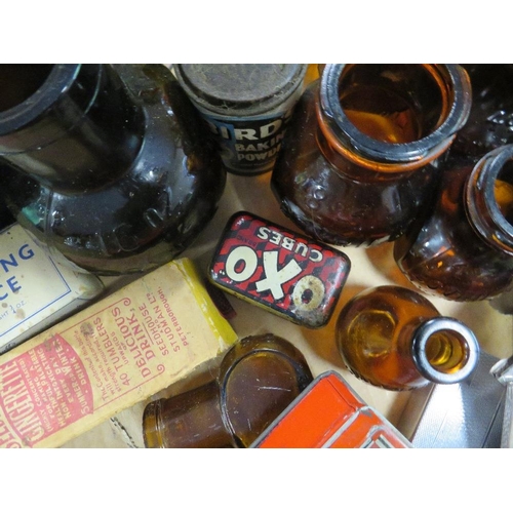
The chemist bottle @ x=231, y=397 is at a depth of 0.370 m.
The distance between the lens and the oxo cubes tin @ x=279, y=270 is 0.356 m.
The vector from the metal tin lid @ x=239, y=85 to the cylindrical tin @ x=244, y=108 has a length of 0.010 m.
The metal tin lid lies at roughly 0.318 m from the camera.
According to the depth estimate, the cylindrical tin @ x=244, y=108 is 0.320 m from the camera.
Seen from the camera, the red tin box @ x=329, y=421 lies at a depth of 0.320 m.
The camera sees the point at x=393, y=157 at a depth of 0.275 m.
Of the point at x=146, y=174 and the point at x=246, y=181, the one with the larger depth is the point at x=246, y=181.
